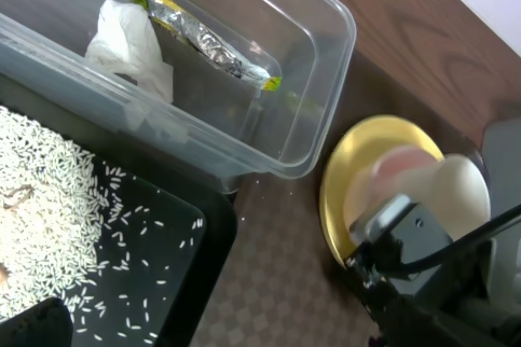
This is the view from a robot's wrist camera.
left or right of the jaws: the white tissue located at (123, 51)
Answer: left
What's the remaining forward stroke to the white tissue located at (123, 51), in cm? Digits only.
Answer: 20.2
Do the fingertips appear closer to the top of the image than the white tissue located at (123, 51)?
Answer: no
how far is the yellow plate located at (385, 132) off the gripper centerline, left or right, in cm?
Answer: 16.5 to the right
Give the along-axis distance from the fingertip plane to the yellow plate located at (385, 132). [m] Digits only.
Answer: 0.280
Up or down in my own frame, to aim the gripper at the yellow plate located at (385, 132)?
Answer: down
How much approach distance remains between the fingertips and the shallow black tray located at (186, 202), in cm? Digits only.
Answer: 18.3
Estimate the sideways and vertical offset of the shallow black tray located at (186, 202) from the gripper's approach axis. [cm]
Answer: 3.2 to the left / 6.1 down
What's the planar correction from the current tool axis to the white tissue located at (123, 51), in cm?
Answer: 7.4 to the left / 5.3 up
